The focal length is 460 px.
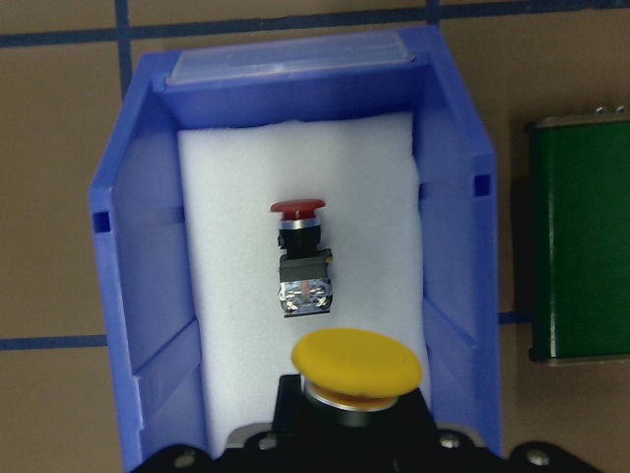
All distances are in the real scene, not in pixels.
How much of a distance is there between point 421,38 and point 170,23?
0.191 m

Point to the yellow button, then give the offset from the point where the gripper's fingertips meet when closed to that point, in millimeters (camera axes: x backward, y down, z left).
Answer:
[359, 364], offset (15, -18, -1)

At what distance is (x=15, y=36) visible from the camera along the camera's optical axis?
1.147ft

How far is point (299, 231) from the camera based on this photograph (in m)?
0.301

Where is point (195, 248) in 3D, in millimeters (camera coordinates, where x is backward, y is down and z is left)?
(-330, 8, 88)

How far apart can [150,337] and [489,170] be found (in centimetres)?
20.5

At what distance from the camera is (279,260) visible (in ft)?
1.007

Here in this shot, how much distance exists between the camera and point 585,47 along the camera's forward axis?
350 mm

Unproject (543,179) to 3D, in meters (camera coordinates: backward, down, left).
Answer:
(-0.294, -0.038, -0.146)

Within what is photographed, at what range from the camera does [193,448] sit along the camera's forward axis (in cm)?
10.8

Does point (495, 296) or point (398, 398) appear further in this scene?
point (495, 296)

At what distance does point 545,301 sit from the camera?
303 mm

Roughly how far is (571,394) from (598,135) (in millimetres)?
215

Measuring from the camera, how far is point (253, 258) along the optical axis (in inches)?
13.03

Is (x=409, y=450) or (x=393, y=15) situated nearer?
(x=409, y=450)

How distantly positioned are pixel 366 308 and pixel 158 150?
180 millimetres

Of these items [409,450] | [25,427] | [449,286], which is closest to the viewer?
[409,450]

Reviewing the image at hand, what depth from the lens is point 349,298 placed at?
0.335m
